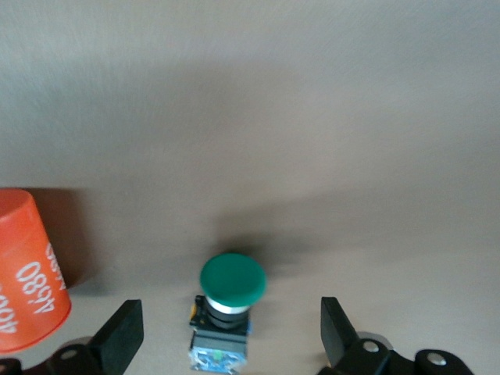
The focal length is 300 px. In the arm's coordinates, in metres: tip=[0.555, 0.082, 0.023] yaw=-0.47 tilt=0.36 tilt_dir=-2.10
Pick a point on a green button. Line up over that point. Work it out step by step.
Green button: at (231, 277)
Going straight down, the gripper lands at: (233, 303)
Gap right in the image ≈ -0.001 m
Gap up in the image ≈ 0.007 m
Image right, in the arm's axes = (cos(yaw), sin(yaw)) = (cos(-0.47), sin(-0.47)) = (0.892, -0.453)
Image up, in the arm's axes = (-sin(yaw), cos(yaw)) = (0.453, 0.892)
Move = gap right × image right + gap up × image up = -0.001 × (0.892, -0.453) + 0.007 × (0.453, 0.892) = (0.002, 0.007) m
New position = tip + move = (0.555, 0.082) + (0.002, 0.007) = (0.557, 0.089) m
Distance to move = √(0.002² + 0.007²) = 0.007 m
Lined up before the move (within 0.02 m)? 0.007 < 0.02, so yes
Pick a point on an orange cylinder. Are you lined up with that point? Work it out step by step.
Orange cylinder: at (35, 304)
Going straight down, the gripper lands at: (233, 303)
Gap right in the image ≈ -0.110 m
Gap up in the image ≈ 0.001 m
Image right, in the arm's axes = (cos(yaw), sin(yaw)) = (cos(-0.47), sin(-0.47)) = (0.892, -0.453)
Image up, in the arm's axes = (-sin(yaw), cos(yaw)) = (0.453, 0.892)
Move = gap right × image right + gap up × image up = -0.110 × (0.892, -0.453) + 0.001 × (0.453, 0.892) = (-0.098, 0.051) m
New position = tip + move = (0.555, 0.082) + (-0.098, 0.051) = (0.457, 0.133) m
Distance to move = √((-0.098)² + 0.051²) = 0.110 m
Lined up (within 0.02 m)? 0.110 ≥ 0.02, so no
